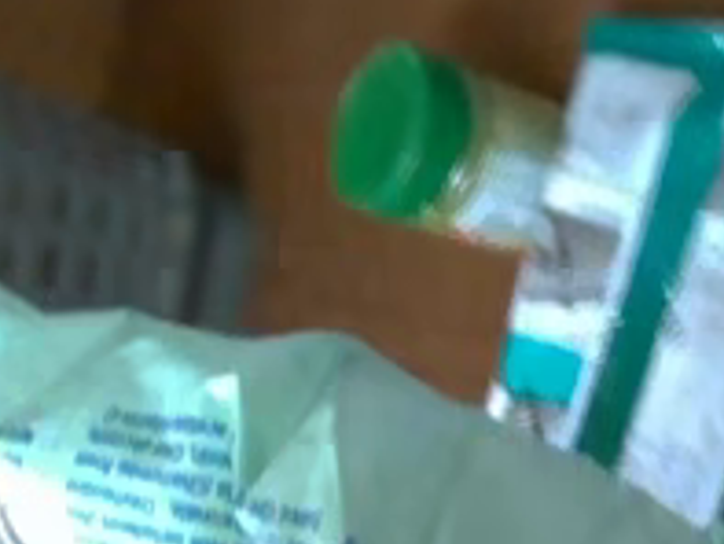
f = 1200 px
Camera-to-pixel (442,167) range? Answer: 46 cm
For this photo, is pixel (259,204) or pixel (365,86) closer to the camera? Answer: Pixel (365,86)
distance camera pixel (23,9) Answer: 102 cm
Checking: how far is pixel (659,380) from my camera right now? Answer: 41 cm
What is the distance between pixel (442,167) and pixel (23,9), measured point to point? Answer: 67 cm
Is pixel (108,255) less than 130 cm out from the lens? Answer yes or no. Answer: Yes
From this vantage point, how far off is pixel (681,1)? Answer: 47 cm
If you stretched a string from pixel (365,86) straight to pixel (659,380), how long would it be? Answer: 17 cm
